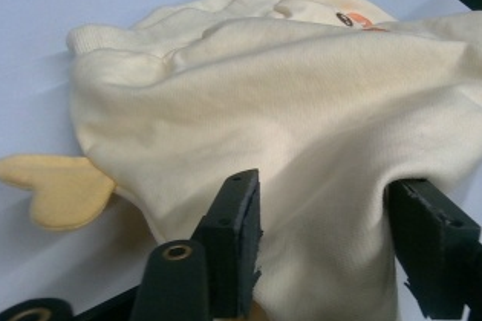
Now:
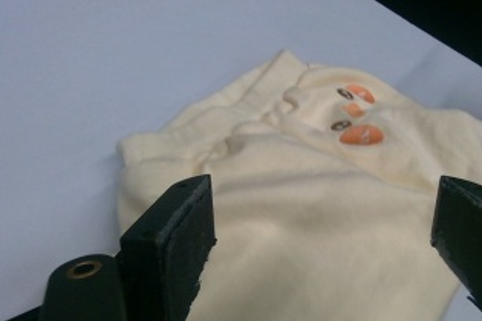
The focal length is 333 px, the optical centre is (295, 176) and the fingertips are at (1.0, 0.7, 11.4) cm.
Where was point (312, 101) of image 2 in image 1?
[309, 15]
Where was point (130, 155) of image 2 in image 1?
[83, 45]
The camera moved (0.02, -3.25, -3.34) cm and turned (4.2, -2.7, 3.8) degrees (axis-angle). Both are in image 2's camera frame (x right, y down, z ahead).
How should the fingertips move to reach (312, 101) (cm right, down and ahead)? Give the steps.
Same point in image 1: (309, 15)
Lens distortion: small
With the camera's turn undone = (309, 15) rotated by (-4.2, 2.7, -3.8) degrees = (314, 43)
Disparity in y = 43 - 101 = -58 px
Pixels from centre = 43 - 176 = -133 px
Depth = (focal length * move down - pixels from centre * move ahead) / disparity = (333 * (-3.25) - (-133) * (-3.34)) / (-58) = (-1082.25 - 444.22) / (-58) = -1526.47 / (-58) = 26.3 cm
Right of the camera = (x - centre x) * depth / focal length = (312 - 295) * 26.3 / 333 = 1.3 cm
Down from the camera = (y - centre y) * depth / focal length = (101 - 176) * 26.3 / 333 = -5.9 cm
Offset = (right, down, depth) - fingertips = (1.3, -5.9, 26.3) - (1.0, 0.7, 11.4) = (0.3, -6.6, 14.9) cm
Between the fingers? no
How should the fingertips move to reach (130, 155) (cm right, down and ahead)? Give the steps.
Same point in image 1: (83, 45)
Lens distortion: small
With the camera's turn undone = (83, 45) rotated by (-4.2, 2.7, -3.8) degrees = (102, 89)
Disparity in y = 89 - 155 = -66 px
Pixels from centre = 89 - 176 = -87 px
Depth = (focal length * move down - pixels from centre * move ahead) / disparity = (333 * (-3.25) - (-87) * (-3.34)) / (-66) = (-1082.25 - 290.58) / (-66) = -1372.83 / (-66) = 20.8 cm
Right of the camera = (x - centre x) * depth / focal length = (130 - 295) * 20.8 / 333 = -10.3 cm
Down from the camera = (y - centre y) * depth / focal length = (155 - 176) * 20.8 / 333 = -1.3 cm
Offset = (right, down, depth) - fingertips = (-10.3, -1.3, 20.8) - (1.0, 0.7, 11.4) = (-11.3, -2.0, 9.4) cm
Between the fingers? no
